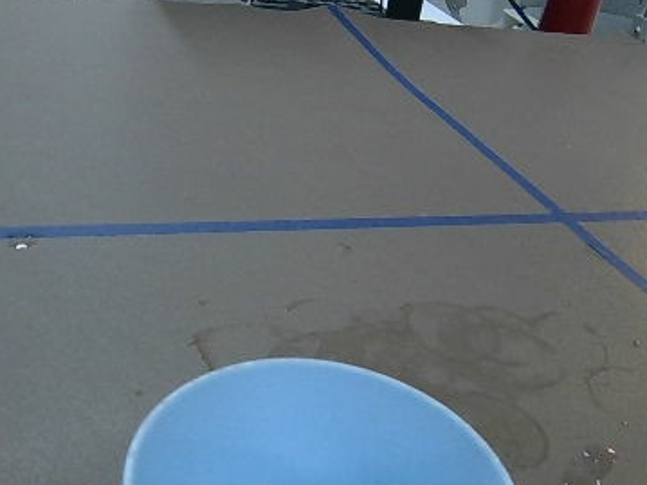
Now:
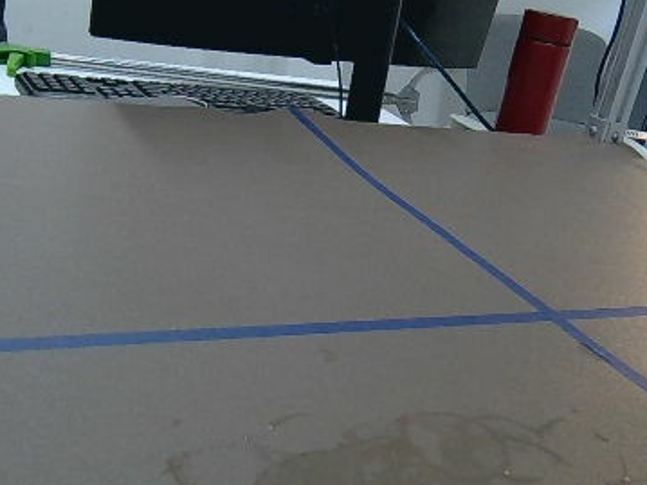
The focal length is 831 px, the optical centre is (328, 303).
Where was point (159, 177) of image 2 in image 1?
[197, 76]
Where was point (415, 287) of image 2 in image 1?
[433, 187]
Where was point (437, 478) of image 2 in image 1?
[431, 359]
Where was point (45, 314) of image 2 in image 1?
[89, 205]
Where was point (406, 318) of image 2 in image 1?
[421, 216]
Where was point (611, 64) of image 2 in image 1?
out of view
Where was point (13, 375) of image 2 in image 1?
[61, 258]
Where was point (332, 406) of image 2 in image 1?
[343, 293]
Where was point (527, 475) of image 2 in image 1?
[514, 359]
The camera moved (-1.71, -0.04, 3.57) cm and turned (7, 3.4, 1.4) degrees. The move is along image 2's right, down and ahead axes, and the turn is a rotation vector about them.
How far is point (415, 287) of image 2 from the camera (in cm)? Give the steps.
Match in image 1: (433, 187)
Lens distortion: small
Corrected for the turn = (433, 187) rotated by (-7, -3.4, -1.4) degrees = (381, 288)
Shift in x = 381 - 415 = -34 px
Pixels from centre = 381 - 328 = 53 px
Depth = (focal length · move right - pixels from centre · move ahead) / shift = (831 · (-1.71) - 53 · 3.57) / (-34) = (-1421.01 - 189.21) / (-34) = -1610.22 / (-34) = 47.4 cm
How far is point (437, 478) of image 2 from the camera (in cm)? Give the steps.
Match in image 1: (431, 359)
Lens distortion: small
Corrected for the turn = (431, 359) rotated by (-7, -3.4, -1.4) degrees = (385, 460)
Shift in x = 385 - 437 = -52 px
Pixels from centre = 385 - 328 = 57 px
Depth = (focal length · move right - pixels from centre · move ahead) / shift = (831 · (-1.71) - 57 · 3.57) / (-52) = (-1421.01 - 203.49) / (-52) = -1624.5 / (-52) = 31.2 cm
